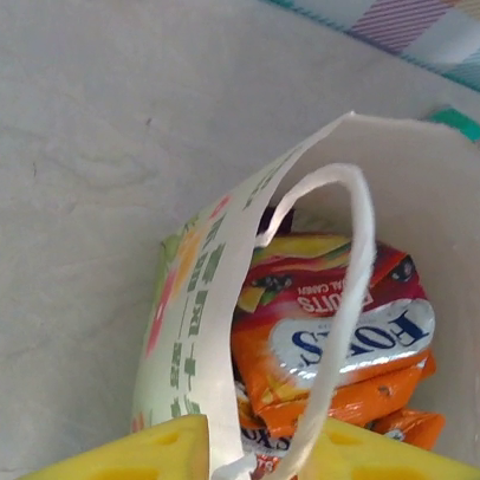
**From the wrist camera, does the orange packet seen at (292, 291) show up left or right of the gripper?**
Right

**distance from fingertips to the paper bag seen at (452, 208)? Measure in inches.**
~8.3 inches

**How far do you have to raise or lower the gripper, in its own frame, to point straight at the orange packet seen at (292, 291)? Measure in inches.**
1.8 inches down

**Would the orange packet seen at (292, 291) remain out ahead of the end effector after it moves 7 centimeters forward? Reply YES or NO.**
YES

